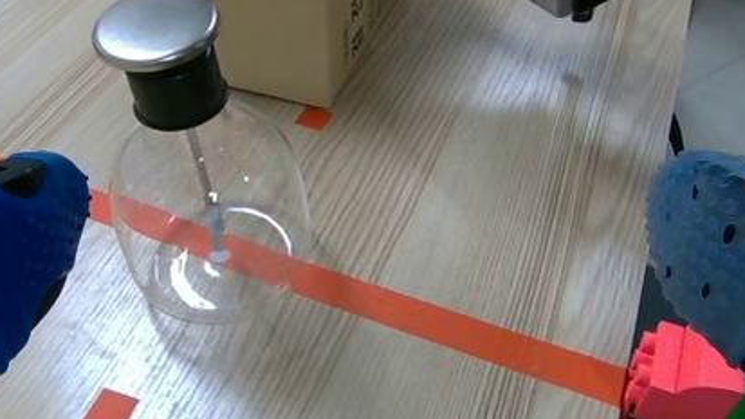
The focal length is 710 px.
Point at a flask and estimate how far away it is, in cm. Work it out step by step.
Location: (208, 194)
Edge pixels: (112, 178), (278, 131)
Span in pixels = sqrt((278 - 112)**2 + (178 - 131)**2) = 173 px
True span ~ 7.8 cm
Depth = focal length * true span / span in pixels = 710 * 7.8 / 173 = 32.0 cm
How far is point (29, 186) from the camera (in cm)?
9.9
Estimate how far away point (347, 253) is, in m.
0.379
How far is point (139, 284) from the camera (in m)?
0.338
